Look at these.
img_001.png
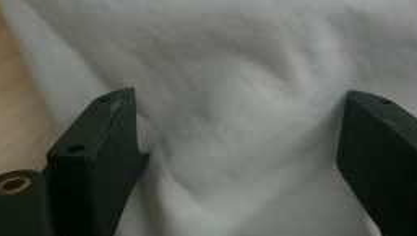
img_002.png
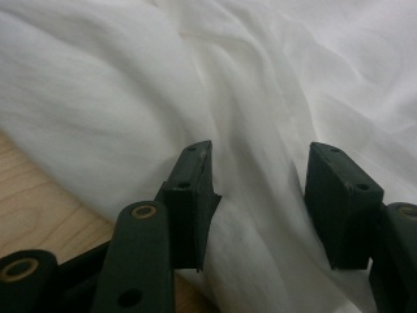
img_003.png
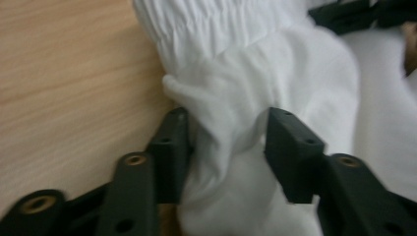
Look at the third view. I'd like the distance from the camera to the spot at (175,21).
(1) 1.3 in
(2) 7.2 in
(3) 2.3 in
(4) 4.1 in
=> 4
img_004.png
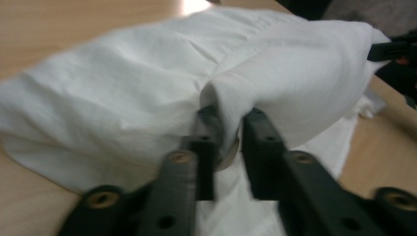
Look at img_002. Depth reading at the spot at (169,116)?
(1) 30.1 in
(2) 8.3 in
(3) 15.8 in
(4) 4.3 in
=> 4
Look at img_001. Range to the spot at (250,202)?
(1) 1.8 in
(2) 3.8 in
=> 2
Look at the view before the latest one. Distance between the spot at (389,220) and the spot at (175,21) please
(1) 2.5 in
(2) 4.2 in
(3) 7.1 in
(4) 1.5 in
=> 2
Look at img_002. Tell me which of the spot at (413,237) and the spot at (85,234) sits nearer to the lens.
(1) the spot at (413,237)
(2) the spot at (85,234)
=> 1
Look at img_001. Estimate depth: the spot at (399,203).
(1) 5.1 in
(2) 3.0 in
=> 2
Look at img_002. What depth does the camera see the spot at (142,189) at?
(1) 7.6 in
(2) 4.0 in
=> 2
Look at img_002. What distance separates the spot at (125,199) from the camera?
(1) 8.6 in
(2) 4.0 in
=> 2
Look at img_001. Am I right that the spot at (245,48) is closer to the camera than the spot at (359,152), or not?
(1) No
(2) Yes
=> 1
